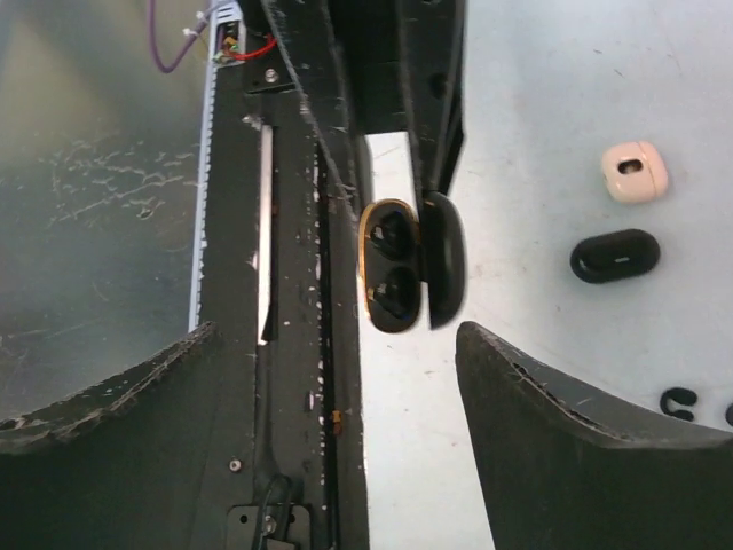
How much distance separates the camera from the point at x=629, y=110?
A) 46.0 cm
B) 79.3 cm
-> A
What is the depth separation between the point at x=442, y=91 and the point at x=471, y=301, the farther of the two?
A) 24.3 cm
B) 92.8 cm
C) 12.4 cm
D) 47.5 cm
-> A
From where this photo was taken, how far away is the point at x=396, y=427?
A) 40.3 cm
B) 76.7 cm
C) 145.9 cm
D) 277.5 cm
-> A
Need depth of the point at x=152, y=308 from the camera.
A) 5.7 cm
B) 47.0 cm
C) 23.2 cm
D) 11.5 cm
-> B
